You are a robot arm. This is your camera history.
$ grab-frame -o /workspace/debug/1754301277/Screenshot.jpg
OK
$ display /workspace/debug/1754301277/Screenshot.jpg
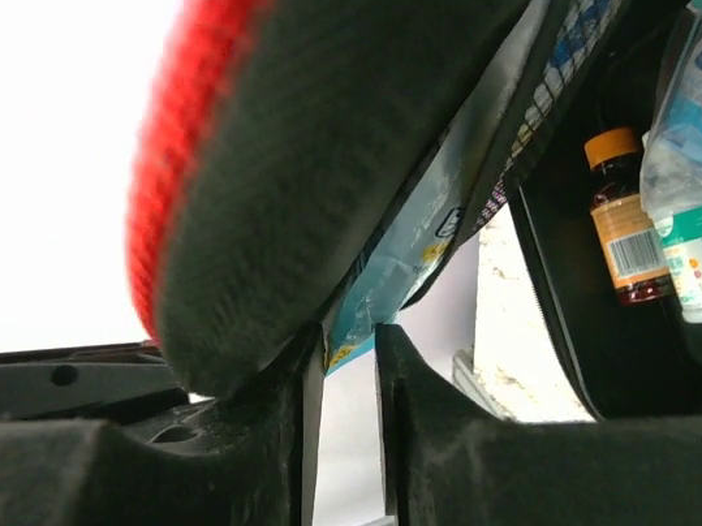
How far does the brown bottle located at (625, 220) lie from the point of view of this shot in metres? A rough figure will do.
Approximately 0.28 m
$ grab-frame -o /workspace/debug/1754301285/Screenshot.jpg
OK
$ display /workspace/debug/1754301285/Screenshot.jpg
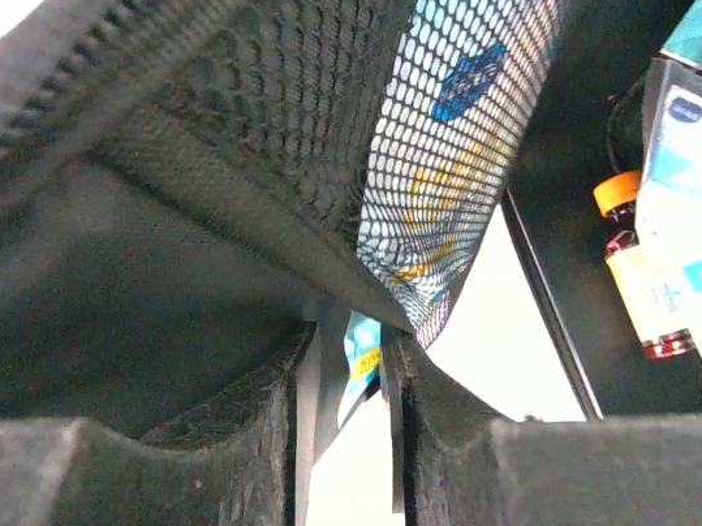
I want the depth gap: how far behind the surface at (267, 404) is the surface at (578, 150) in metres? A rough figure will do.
Approximately 0.24 m
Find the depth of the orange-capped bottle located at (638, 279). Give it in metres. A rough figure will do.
Approximately 0.27 m
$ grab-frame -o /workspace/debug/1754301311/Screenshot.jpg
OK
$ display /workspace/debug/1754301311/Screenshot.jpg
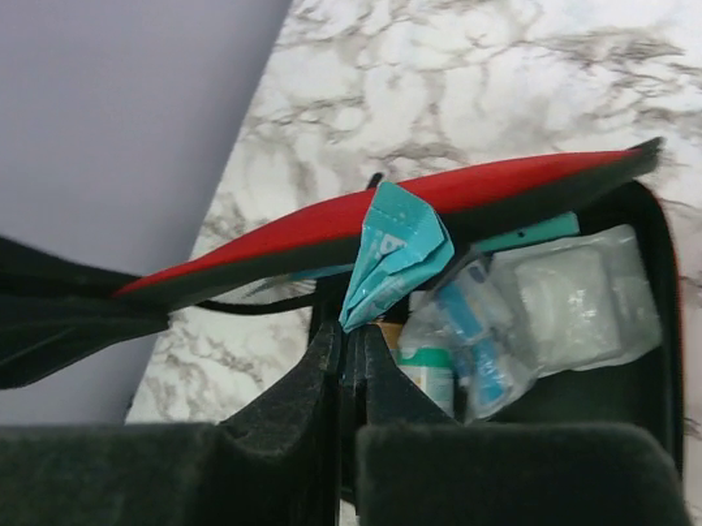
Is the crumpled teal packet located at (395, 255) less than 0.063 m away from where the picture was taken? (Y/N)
N
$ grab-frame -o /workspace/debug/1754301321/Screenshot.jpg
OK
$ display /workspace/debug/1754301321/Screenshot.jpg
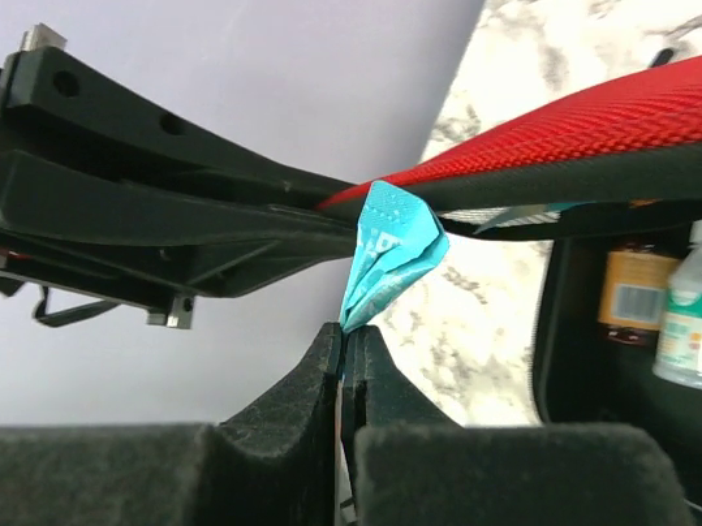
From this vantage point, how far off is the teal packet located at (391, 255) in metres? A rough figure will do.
Approximately 0.13 m
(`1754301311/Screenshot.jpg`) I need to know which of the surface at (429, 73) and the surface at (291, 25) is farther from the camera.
The surface at (291, 25)
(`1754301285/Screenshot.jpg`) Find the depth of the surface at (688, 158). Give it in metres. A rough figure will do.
Approximately 0.21 m
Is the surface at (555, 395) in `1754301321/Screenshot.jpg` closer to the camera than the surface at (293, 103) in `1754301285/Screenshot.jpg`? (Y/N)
N
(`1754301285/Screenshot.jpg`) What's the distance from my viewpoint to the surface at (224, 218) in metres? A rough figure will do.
Approximately 0.10 m
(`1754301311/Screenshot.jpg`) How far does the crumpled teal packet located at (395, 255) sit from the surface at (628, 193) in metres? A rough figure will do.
Approximately 0.29 m
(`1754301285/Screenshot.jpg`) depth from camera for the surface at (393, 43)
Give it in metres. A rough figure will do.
Approximately 0.11 m
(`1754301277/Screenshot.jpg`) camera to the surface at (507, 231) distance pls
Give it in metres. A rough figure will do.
Approximately 0.49 m
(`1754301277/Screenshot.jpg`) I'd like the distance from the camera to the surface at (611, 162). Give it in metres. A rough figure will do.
Approximately 0.30 m
